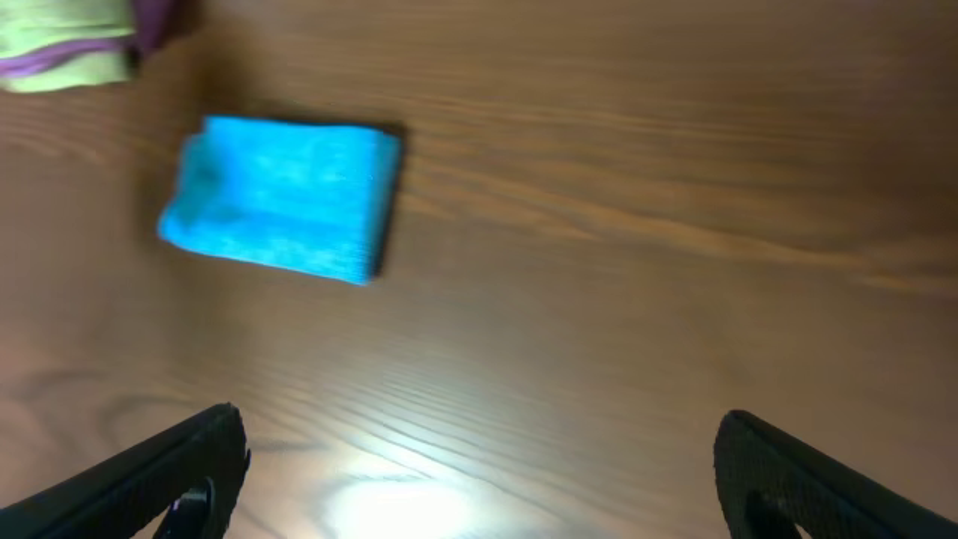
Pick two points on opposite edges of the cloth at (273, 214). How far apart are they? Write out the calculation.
Real size ≈ 10.2 cm
Endpoints: (264, 264), (292, 125)
Apparent size = √((292 - 264)² + (264 - 125)²) = 142 px
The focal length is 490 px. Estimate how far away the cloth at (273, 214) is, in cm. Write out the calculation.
Distance from the camera = focal length · real size / apparent size = 490 · 10.2 / 142 = 35.2 cm
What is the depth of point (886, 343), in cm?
27.2
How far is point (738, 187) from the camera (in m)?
0.30
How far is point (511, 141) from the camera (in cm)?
34.6
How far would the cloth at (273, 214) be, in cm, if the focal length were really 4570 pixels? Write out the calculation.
Distance from the camera = focal length · real size / apparent size = 4570 · 10.2 / 142 = 328.3 cm
